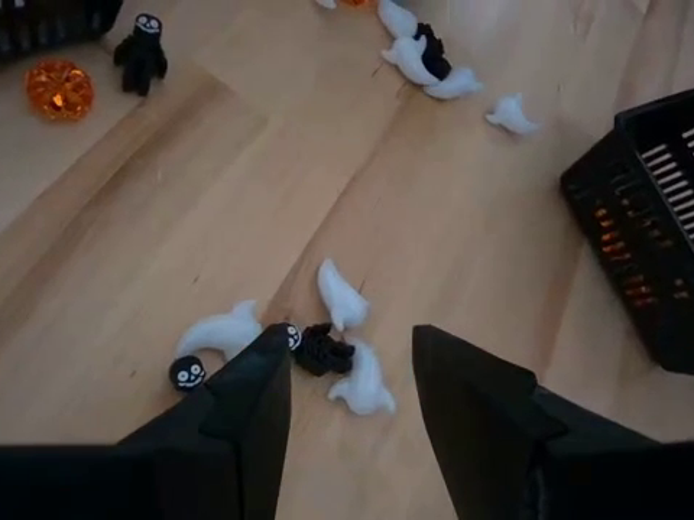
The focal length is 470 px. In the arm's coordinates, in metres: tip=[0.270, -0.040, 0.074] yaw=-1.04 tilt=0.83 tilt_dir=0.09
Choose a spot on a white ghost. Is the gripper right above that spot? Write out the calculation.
White ghost: at (229, 331)
Where the gripper would land: (254, 386)
Offset right in the picture ≈ -0.014 m
Offset up in the picture ≈ 0.018 m
Picture right, in the arm's axes = (cos(yaw), sin(yaw)) = (cos(-1.04), sin(-1.04)) = (0.506, -0.862)
Picture up, in the arm's axes = (-sin(yaw), cos(yaw)) = (0.862, 0.506)
Move = offset right × picture right + offset up × picture up = -0.014 × (0.506, -0.862) + 0.018 × (0.862, 0.506) = (0.008, 0.021) m
New position = tip + move = (0.270, -0.040) + (0.008, 0.021) = (0.278, -0.019) m
Length of the move = √(0.008² + 0.021²) = 0.022 m
Lined up (within 0.02 m)? 0.022 ≥ 0.02, so no
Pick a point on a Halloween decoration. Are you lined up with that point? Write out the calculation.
Halloween decoration: at (138, 52)
Where the gripper would land: (254, 386)
Offset right in the picture ≈ -0.061 m
Offset up in the picture ≈ 0.130 m
Picture right, in the arm's axes = (cos(yaw), sin(yaw)) = (cos(-1.04), sin(-1.04)) = (0.506, -0.862)
Picture up, in the arm's axes = (-sin(yaw), cos(yaw)) = (0.862, 0.506)
Move = offset right × picture right + offset up × picture up = -0.061 × (0.506, -0.862) + 0.130 × (0.862, 0.506) = (0.081, 0.118) m
New position = tip + move = (0.270, -0.040) + (0.081, 0.118) = (0.351, 0.078) m
Length of the move = √(0.081² + 0.118²) = 0.143 m
Lined up (within 0.02 m)? 0.143 ≥ 0.02, so no
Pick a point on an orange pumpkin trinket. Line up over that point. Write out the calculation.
Orange pumpkin trinket: at (58, 84)
Where the gripper would land: (254, 386)
Offset right in the picture ≈ -0.086 m
Offset up in the picture ≈ 0.106 m
Picture right, in the arm's axes = (cos(yaw), sin(yaw)) = (cos(-1.04), sin(-1.04)) = (0.506, -0.862)
Picture up, in the arm's axes = (-sin(yaw), cos(yaw)) = (0.862, 0.506)
Move = offset right × picture right + offset up × picture up = -0.086 × (0.506, -0.862) + 0.106 × (0.862, 0.506) = (0.048, 0.128) m
New position = tip + move = (0.270, -0.040) + (0.048, 0.128) = (0.318, 0.088) m
Length of the move = √(0.048² + 0.128²) = 0.137 m
Lined up to begin with (within 0.02 m)? 0.137 ≥ 0.02, so no
